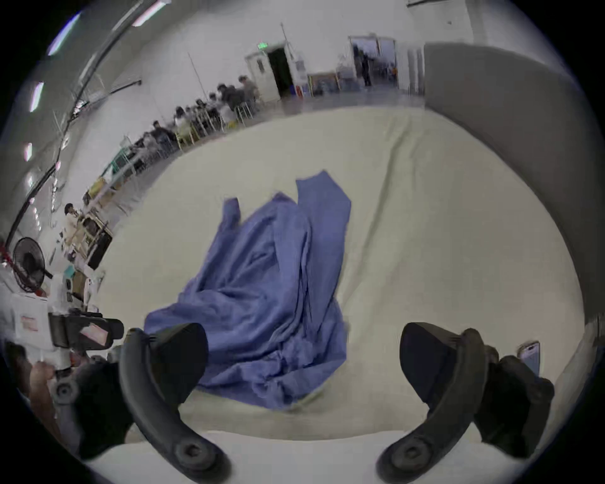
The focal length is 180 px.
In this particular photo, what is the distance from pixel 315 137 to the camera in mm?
616

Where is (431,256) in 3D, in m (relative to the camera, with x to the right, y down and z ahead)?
(0.211, 0.023, 0.244)

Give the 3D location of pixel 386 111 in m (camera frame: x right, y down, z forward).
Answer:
(0.469, -0.729, 0.753)

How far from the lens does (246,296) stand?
0.901ft

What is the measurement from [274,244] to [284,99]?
7214 mm

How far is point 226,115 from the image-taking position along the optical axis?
11.364 feet

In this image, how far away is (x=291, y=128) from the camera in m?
0.756

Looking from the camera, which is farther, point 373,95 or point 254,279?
point 373,95

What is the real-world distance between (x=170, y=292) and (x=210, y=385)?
0.227 meters

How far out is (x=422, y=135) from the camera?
50.7 cm

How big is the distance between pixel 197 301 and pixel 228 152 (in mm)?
741

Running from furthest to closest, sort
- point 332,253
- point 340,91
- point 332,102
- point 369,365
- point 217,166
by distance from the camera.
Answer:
1. point 340,91
2. point 332,102
3. point 217,166
4. point 332,253
5. point 369,365

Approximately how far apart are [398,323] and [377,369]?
2.64 inches

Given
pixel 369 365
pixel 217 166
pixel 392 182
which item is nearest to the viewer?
pixel 369 365

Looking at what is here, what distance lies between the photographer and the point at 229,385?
0.186 meters

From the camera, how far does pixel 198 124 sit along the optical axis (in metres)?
4.120

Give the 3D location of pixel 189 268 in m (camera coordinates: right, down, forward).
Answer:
(-0.249, 0.059, 0.343)

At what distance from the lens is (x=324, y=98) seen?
401.7 centimetres

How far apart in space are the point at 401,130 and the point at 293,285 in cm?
71.3

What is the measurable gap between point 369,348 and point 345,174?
0.379 m

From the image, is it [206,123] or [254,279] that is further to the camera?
[206,123]

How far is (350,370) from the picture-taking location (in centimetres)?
18.1

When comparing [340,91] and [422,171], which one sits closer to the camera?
[422,171]
